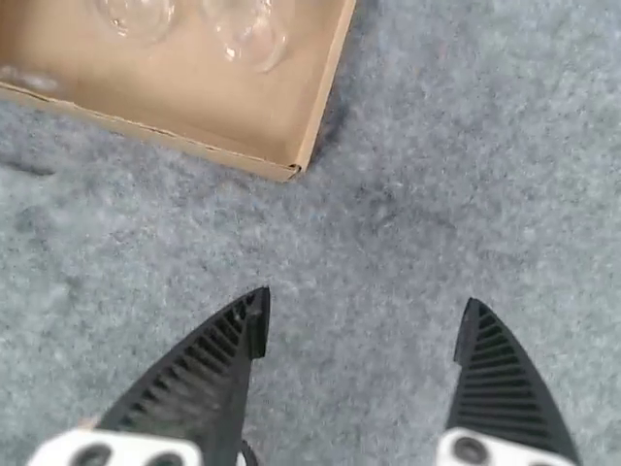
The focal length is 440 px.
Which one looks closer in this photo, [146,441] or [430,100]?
[146,441]

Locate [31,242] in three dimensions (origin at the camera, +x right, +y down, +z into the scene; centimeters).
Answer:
(-13.5, 0.4, 20.6)

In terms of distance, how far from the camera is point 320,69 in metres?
0.23

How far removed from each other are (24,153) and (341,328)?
0.18 m

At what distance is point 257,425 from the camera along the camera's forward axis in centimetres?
22.7

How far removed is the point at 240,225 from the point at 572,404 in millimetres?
221

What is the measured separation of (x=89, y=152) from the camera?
0.21 m

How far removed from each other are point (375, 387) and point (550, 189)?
0.15m

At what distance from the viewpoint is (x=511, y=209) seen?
253mm

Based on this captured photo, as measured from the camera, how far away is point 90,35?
0.706ft

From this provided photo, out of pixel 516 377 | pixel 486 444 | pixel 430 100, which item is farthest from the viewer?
pixel 430 100

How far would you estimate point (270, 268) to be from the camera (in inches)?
8.96

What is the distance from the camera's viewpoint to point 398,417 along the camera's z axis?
0.24 metres

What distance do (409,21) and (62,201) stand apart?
20.7cm

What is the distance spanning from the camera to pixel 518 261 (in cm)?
25.4

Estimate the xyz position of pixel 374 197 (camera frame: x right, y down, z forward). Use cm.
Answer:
(3.0, -2.0, 23.8)

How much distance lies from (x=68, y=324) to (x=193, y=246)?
0.07 metres

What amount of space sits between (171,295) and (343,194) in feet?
0.34

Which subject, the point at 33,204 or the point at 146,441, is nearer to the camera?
the point at 146,441

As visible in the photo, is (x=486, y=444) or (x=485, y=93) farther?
(x=485, y=93)

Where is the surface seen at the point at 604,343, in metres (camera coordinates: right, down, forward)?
(0.171, 0.065, 0.263)

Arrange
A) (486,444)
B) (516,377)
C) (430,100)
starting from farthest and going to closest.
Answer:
(430,100), (516,377), (486,444)

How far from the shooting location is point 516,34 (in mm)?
259
